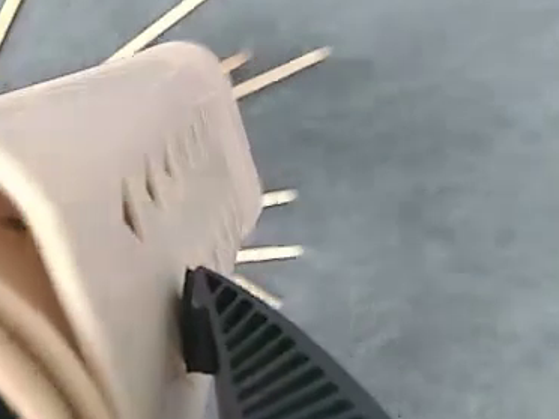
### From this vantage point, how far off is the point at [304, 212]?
12.8 in

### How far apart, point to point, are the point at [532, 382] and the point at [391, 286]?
3.4 in

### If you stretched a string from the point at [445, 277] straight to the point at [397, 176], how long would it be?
2.1 in

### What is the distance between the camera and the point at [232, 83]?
12.4 in

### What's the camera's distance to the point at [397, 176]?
13.2 in

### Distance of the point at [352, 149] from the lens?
13.0 in

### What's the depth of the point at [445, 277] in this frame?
13.4 in

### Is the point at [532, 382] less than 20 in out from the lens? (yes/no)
yes

